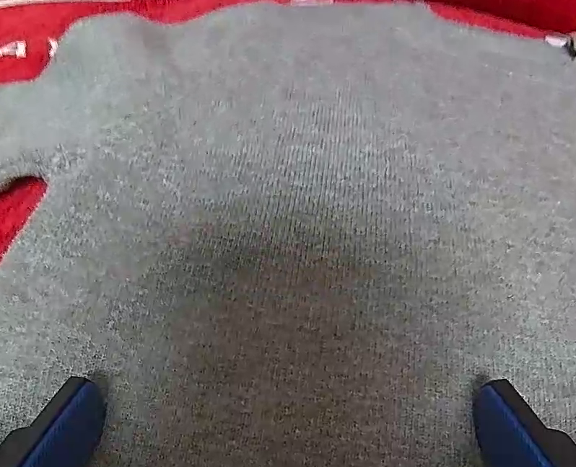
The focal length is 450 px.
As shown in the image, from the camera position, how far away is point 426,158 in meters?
0.16

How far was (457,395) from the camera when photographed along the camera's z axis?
106 mm

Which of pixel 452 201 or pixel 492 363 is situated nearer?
pixel 492 363

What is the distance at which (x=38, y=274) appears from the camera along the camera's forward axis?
124 millimetres

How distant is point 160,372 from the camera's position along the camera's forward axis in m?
0.11

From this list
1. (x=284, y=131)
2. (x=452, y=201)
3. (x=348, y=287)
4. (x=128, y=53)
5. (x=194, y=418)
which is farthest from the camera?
(x=128, y=53)

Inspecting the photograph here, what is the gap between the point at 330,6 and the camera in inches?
10.46

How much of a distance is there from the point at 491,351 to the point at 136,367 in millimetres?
97

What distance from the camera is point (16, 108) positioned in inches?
9.05

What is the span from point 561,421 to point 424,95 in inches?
6.00

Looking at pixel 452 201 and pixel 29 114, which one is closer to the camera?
pixel 452 201

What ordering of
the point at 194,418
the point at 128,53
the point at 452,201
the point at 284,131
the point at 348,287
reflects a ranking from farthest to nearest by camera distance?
the point at 128,53 > the point at 284,131 > the point at 452,201 > the point at 348,287 > the point at 194,418

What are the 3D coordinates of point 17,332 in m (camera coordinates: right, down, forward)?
(-0.081, 0.029, 0.113)

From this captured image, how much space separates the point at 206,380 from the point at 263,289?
1.22 inches

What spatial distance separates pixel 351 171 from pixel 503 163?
0.07 meters

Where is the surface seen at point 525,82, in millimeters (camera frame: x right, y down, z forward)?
(133, -86, 215)

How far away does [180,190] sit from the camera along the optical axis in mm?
149

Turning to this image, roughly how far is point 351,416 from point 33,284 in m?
0.10

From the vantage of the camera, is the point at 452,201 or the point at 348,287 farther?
the point at 452,201

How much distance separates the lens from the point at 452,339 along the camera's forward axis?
0.12 meters

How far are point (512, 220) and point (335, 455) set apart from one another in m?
0.10

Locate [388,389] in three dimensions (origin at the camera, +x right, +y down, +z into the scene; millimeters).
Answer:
(26, 40, 108)

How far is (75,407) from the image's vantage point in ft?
0.29
